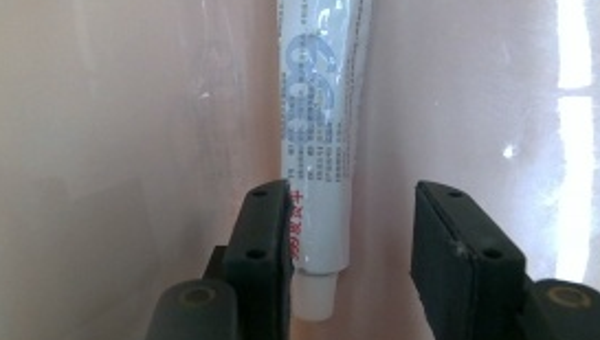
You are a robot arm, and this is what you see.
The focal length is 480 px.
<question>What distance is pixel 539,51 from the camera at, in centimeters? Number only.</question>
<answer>13.5</answer>
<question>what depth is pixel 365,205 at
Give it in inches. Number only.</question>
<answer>6.2</answer>
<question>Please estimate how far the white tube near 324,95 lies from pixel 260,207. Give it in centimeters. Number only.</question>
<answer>5.6</answer>
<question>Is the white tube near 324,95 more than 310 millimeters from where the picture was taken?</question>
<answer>no</answer>
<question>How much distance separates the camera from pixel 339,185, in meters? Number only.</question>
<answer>0.146</answer>
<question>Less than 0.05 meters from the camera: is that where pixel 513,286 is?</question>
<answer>no</answer>
